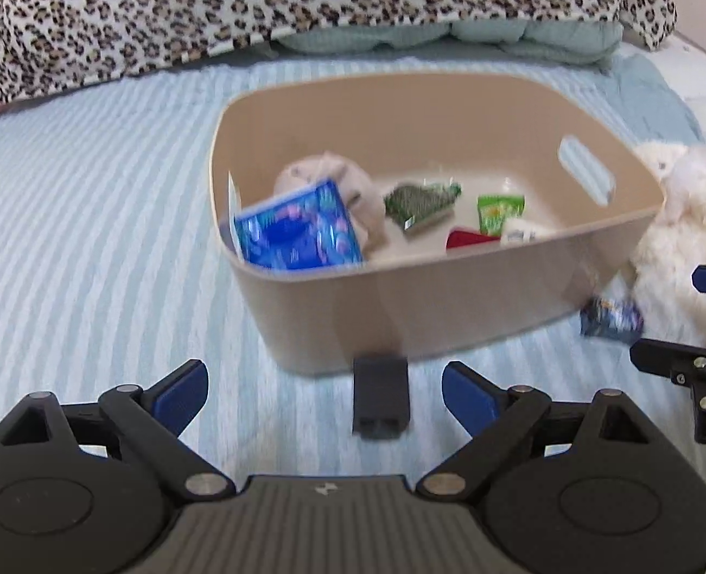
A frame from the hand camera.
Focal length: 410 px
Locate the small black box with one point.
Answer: column 380, row 395
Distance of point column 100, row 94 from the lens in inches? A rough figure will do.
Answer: ~20 in.
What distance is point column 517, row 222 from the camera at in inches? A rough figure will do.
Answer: ~12 in.
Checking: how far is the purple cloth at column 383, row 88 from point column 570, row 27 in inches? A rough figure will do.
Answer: The camera can't see the purple cloth from here.
